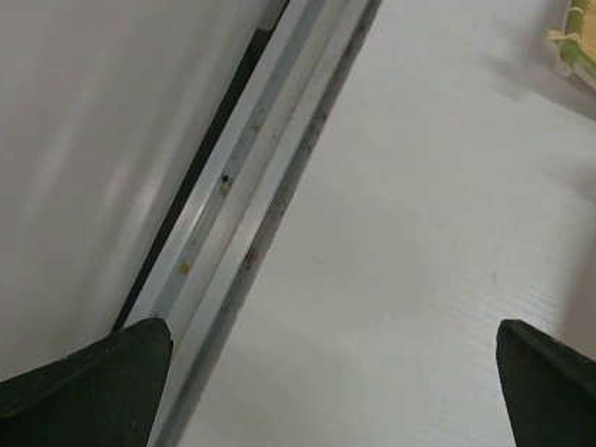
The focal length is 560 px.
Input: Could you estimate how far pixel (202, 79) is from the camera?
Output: approx. 340 millimeters
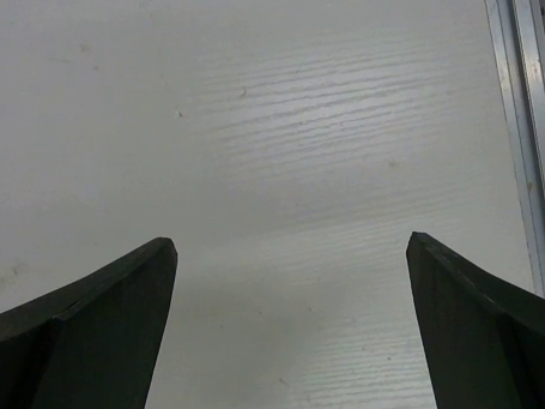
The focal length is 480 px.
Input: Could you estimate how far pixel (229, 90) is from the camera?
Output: approx. 262 millimeters
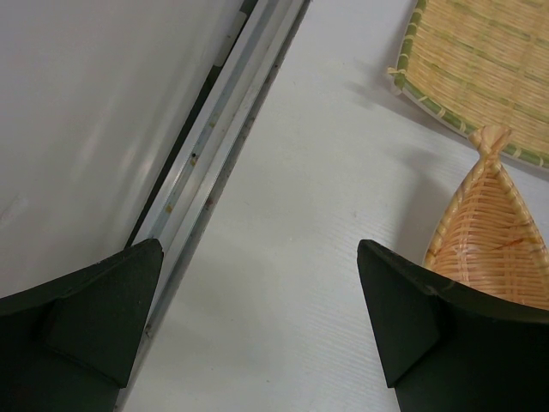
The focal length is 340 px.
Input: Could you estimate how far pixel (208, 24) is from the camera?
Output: approx. 330 millimeters
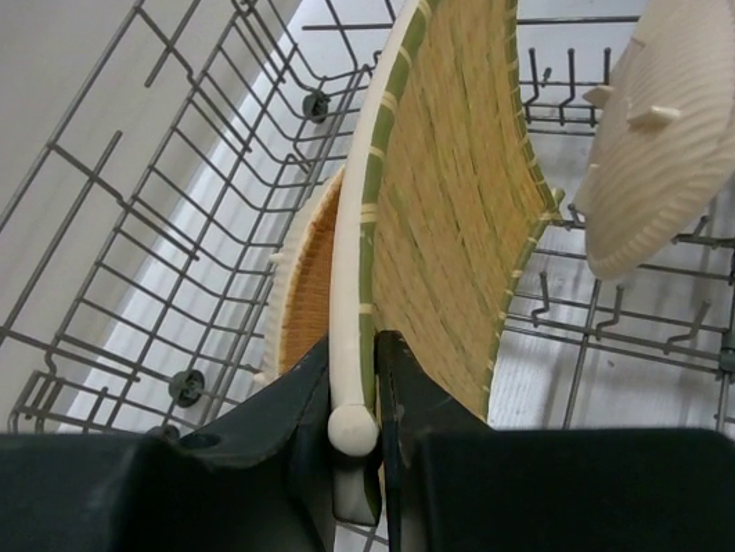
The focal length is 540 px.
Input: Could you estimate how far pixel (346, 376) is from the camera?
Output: approx. 104 millimeters
